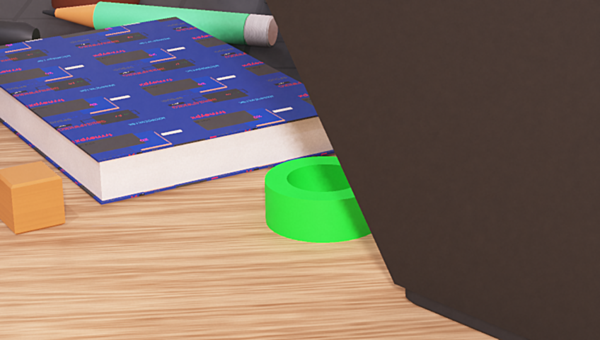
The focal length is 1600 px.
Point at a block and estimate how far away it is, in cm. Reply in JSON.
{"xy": [31, 197], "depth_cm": 67.4}
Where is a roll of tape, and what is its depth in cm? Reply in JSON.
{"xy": [313, 208], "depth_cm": 65.9}
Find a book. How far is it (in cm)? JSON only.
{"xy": [153, 108], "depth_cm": 75.9}
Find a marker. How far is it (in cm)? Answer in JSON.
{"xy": [201, 20], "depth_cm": 92.2}
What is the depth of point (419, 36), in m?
0.476
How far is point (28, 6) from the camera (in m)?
1.010
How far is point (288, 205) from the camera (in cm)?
66.3
